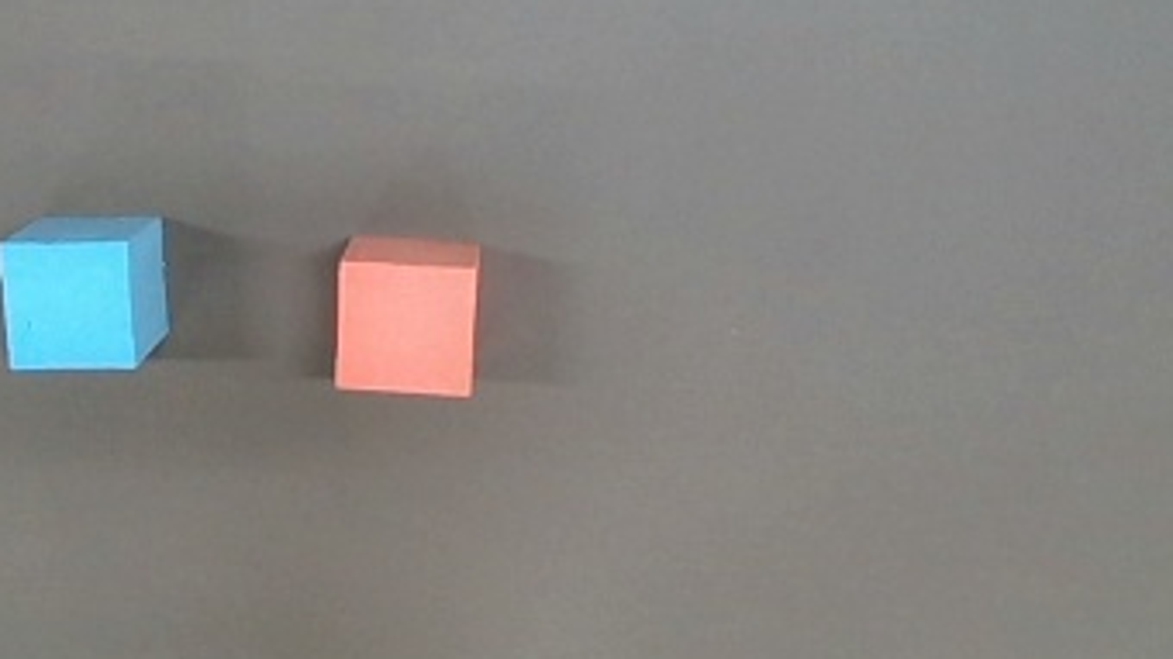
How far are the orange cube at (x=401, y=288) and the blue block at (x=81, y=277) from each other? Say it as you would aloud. fourteen centimetres
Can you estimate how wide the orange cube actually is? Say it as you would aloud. six centimetres
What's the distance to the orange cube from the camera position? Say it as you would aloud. fifty-nine centimetres
